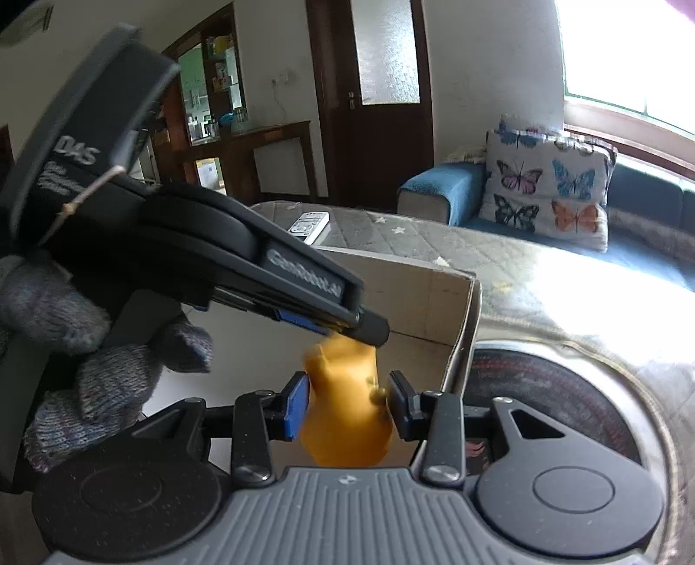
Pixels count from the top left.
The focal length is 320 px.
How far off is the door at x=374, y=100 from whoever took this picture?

2.071 meters

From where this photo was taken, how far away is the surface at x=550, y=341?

0.251 meters

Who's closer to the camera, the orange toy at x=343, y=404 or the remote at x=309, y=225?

the orange toy

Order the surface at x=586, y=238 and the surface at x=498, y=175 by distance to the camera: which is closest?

the surface at x=586, y=238

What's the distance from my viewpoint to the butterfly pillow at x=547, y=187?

1.136 meters

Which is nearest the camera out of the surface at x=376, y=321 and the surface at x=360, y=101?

the surface at x=376, y=321

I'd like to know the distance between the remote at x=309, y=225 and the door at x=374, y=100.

2.123 meters

